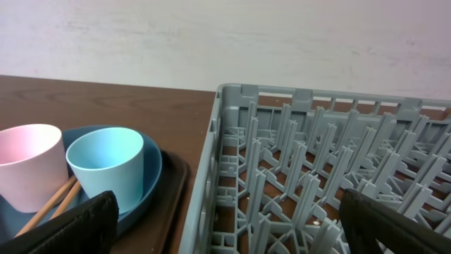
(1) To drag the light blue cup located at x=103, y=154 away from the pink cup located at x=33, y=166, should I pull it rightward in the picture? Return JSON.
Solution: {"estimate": "yes"}
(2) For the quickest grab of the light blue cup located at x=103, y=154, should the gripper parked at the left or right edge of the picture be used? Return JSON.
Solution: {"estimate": "left"}
